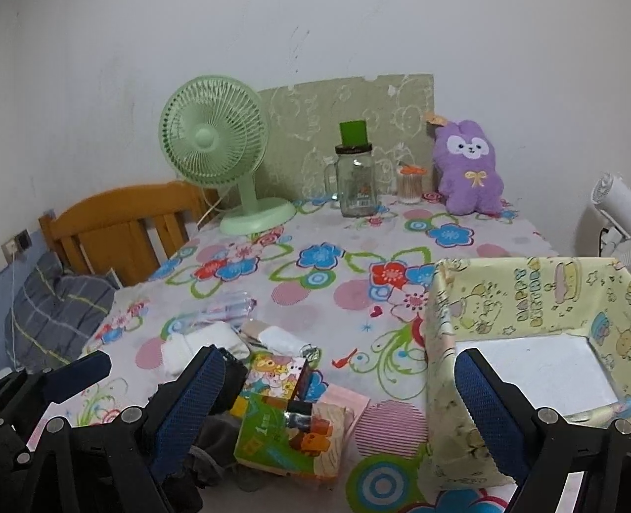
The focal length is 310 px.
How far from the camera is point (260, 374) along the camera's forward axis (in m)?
0.250

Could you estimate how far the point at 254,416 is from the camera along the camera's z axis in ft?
0.625

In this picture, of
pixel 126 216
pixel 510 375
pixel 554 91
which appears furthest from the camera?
pixel 126 216

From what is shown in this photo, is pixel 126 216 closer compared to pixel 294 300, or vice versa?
pixel 294 300

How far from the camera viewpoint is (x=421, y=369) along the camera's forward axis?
10.04 inches

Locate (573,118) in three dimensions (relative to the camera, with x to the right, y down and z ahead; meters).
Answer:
(0.629, -0.356, 0.495)

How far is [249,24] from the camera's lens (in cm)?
55.2

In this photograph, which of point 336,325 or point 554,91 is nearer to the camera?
point 336,325

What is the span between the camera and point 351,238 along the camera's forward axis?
1.697 ft

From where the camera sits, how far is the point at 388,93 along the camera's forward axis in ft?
1.942

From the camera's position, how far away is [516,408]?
0.210 feet

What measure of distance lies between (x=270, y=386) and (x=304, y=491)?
0.095 metres

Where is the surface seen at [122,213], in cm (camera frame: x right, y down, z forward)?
(-62.0, -14.1, 82.9)

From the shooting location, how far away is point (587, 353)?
0.652 feet

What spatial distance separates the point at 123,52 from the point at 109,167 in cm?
37.0

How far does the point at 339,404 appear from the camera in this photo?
9.08 inches

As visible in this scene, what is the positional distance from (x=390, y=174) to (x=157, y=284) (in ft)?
1.797

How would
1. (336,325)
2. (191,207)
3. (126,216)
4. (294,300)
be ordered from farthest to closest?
(126,216) > (191,207) > (294,300) > (336,325)

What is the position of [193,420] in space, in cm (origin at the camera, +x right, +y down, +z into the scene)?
(-4.0, 5.1, 8.1)

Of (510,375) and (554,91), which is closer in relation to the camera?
(510,375)

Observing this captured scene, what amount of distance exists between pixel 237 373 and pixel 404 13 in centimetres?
72.7

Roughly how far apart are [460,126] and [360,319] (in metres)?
0.503

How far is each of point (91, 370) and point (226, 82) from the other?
0.469 metres
